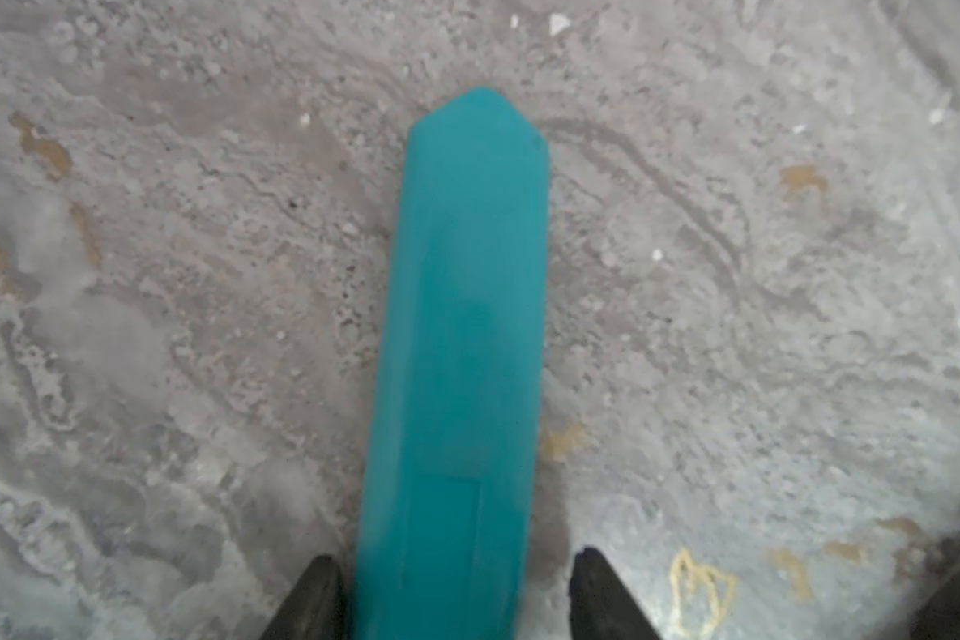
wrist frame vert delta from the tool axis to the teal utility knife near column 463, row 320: Up 4.3 centimeters
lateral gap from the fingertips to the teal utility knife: Right 0.2 centimeters
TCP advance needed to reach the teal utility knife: 1.2 centimeters
